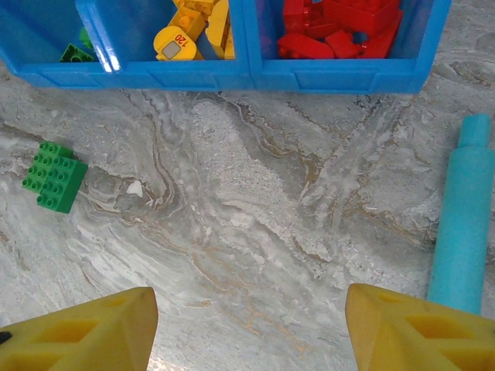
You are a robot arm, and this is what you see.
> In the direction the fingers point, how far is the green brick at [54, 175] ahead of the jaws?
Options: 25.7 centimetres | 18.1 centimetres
25.7 centimetres
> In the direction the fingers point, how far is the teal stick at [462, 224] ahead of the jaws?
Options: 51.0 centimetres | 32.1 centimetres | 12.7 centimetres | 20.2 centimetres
12.7 centimetres
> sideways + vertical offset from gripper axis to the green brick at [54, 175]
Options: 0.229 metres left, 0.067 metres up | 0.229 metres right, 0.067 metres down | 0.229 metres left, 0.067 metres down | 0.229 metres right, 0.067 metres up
0.229 metres left, 0.067 metres down
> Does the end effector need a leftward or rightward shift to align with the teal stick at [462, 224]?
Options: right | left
right
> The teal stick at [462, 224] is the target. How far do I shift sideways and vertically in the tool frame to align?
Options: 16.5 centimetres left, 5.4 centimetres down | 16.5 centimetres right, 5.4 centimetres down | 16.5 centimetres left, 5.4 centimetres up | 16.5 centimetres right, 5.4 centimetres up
16.5 centimetres right, 5.4 centimetres down
